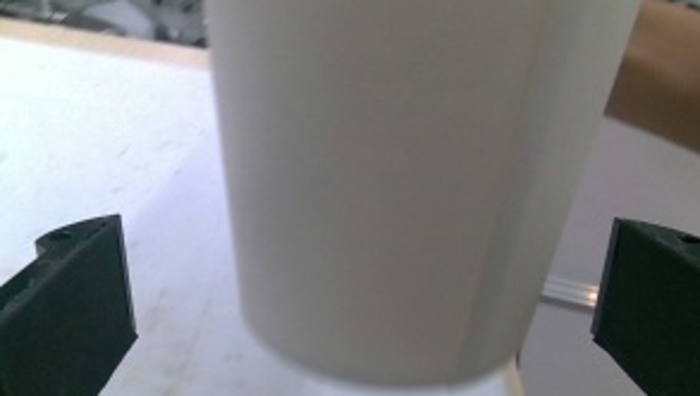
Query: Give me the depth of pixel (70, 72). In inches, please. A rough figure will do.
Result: Roughly 18 inches.
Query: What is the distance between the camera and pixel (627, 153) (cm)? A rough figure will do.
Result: About 224 centimetres from the camera.
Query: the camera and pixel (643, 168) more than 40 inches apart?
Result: Yes.
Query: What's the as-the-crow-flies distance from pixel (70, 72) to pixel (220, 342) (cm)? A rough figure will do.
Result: I get 34 centimetres.
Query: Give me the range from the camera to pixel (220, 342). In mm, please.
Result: It's 228 millimetres away.
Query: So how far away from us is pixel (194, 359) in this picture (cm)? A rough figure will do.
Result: Close to 22 centimetres.
